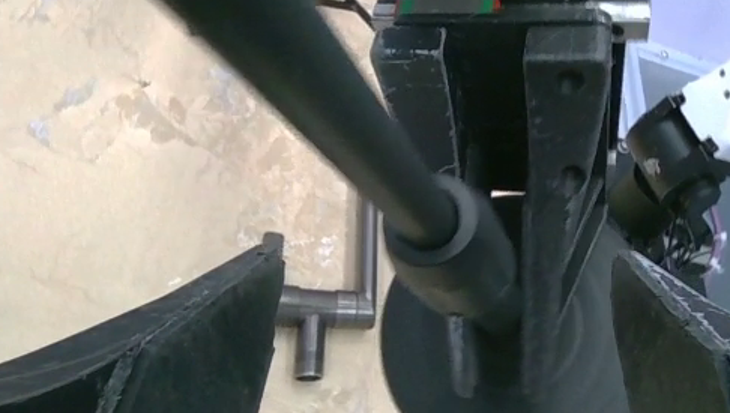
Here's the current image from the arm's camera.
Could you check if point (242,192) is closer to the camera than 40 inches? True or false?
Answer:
true
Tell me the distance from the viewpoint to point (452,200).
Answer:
4.5 inches.
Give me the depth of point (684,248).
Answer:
The depth is 22.7 inches.
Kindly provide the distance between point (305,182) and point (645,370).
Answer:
Estimated: 17.8 inches.
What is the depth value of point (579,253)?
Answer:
It's about 8.5 inches away.
